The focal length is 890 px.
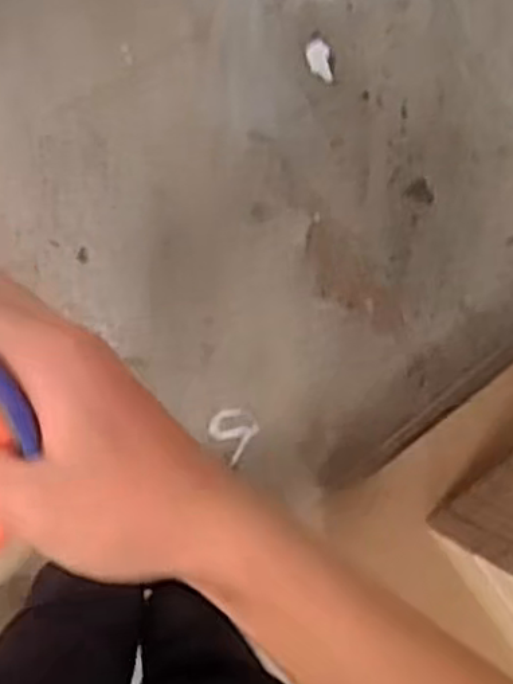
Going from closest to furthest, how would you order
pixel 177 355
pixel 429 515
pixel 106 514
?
pixel 106 514 < pixel 429 515 < pixel 177 355

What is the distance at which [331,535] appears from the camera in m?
1.15

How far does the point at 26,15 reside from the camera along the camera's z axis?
1193mm

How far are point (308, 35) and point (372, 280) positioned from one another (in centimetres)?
35.5

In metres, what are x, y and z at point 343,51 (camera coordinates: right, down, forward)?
(0.118, -0.407, 1.279)

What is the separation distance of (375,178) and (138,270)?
1.196 feet

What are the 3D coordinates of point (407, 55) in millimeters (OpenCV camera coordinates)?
(210, -405, 1299)

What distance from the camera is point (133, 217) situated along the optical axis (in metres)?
1.25

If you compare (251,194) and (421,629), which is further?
(251,194)

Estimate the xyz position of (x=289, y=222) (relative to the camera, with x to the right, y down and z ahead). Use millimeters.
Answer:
(44, -170, 1286)

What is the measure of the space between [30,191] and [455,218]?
61.2 cm

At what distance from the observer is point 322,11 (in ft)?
4.15

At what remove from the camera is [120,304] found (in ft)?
4.15

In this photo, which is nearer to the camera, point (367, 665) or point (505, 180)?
point (367, 665)

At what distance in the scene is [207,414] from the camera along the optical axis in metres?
1.31

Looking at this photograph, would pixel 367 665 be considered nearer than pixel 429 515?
Yes

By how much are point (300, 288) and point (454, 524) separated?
0.39 meters

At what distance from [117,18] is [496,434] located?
753 millimetres

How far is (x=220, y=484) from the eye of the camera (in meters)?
0.32

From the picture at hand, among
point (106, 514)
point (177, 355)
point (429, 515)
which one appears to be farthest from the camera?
point (177, 355)

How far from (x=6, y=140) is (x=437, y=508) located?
0.76m

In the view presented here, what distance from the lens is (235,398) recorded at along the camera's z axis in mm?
1304

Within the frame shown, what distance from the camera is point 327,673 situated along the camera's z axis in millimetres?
312
